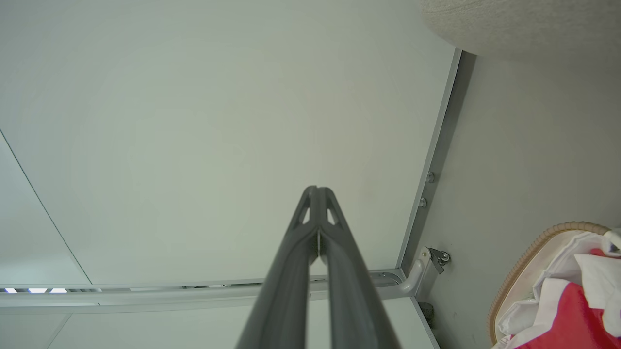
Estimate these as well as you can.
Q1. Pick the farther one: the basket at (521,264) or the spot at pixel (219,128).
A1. The spot at pixel (219,128)

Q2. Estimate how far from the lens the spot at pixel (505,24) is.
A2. 0.197m

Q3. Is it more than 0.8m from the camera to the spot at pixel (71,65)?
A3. No

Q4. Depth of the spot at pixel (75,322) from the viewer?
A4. 0.691m

